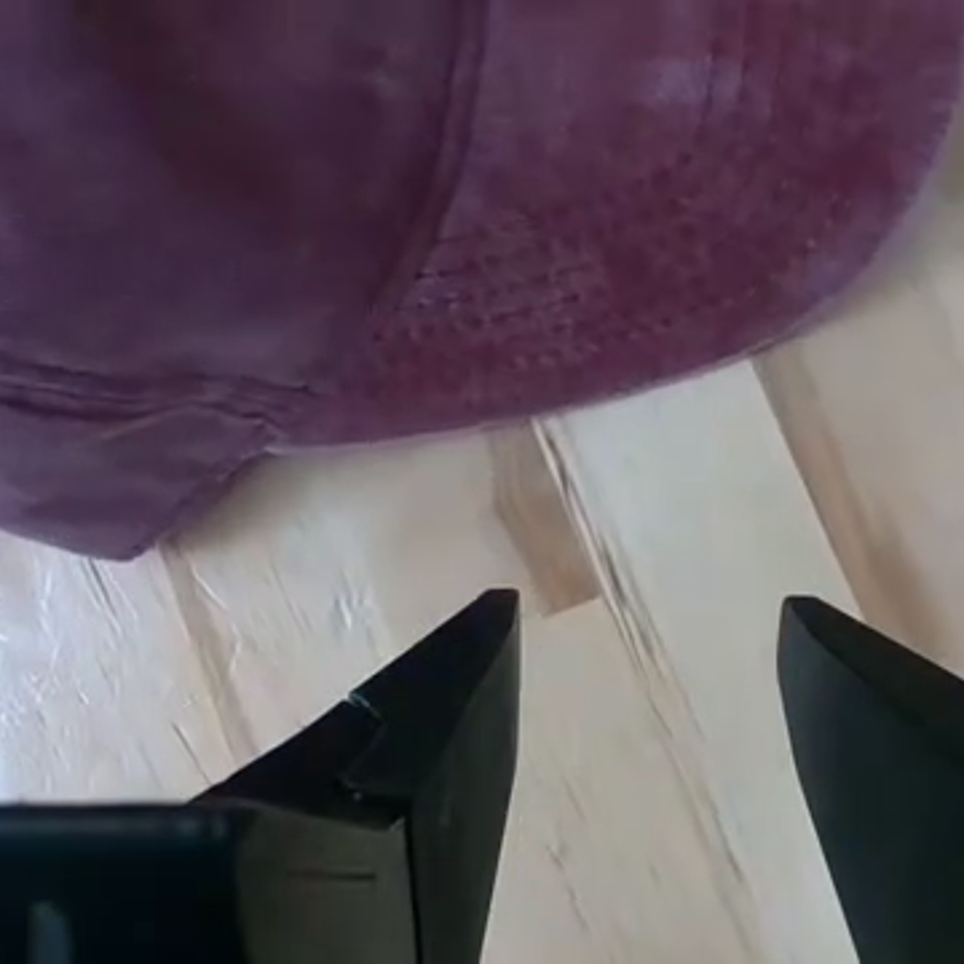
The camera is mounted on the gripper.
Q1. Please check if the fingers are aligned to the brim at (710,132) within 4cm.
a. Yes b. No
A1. b

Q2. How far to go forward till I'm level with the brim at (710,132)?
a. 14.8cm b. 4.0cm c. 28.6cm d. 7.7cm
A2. d

